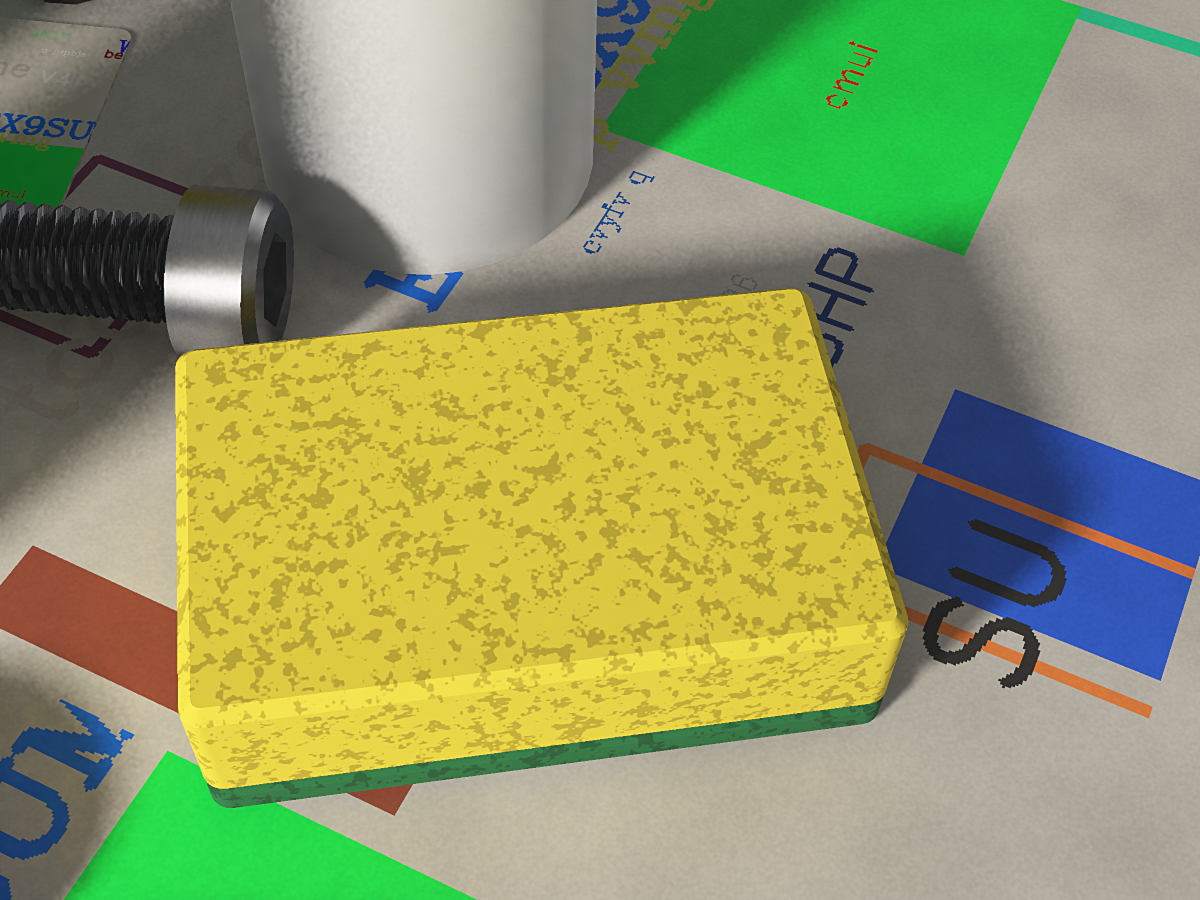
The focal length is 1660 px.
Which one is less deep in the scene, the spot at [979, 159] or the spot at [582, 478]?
the spot at [582, 478]

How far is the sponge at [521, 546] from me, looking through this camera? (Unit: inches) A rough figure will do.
10 inches

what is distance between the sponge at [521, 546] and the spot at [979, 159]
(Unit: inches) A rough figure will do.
6 inches

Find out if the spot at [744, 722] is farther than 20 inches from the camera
no

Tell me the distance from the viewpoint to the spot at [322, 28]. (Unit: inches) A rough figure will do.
11 inches

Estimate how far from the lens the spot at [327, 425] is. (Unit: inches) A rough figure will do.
10 inches

